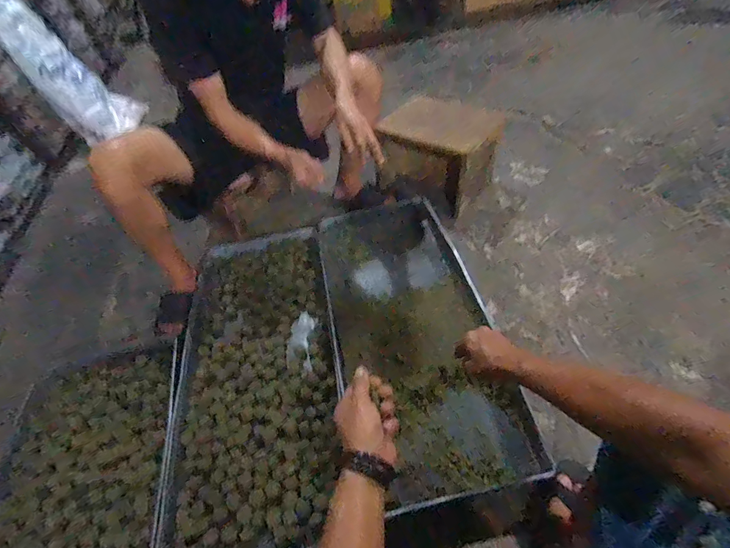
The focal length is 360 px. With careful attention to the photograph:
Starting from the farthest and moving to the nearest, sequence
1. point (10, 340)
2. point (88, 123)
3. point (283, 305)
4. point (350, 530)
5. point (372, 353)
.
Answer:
point (88, 123), point (10, 340), point (283, 305), point (372, 353), point (350, 530)

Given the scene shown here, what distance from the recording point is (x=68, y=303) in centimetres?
137.3

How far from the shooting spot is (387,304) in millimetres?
978

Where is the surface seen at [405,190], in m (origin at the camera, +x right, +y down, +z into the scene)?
(0.136, -0.280, 1.184)

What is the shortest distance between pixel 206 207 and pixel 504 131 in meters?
1.181

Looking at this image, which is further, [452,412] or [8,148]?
[8,148]

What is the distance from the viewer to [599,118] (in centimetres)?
130.9

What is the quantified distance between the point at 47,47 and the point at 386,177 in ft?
5.159

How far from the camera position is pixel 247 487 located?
2.375 feet

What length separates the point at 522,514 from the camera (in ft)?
2.166

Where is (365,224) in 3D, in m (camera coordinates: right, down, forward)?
(0.000, -0.165, 1.173)

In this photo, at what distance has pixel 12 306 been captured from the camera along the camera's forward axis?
1.180 m

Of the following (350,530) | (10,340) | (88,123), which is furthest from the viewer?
(88,123)

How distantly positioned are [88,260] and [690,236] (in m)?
2.270

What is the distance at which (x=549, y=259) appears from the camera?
3.376 ft

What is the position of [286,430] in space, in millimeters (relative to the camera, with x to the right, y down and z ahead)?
(-170, 341, 775)

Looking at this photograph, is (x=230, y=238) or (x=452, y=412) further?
(x=230, y=238)

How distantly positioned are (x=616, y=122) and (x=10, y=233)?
7.269 feet

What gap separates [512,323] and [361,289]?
41.0 cm

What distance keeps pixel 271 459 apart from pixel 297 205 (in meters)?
0.838

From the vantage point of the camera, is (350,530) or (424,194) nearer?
(350,530)

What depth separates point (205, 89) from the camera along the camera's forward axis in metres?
0.838

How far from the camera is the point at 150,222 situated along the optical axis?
34.98 inches
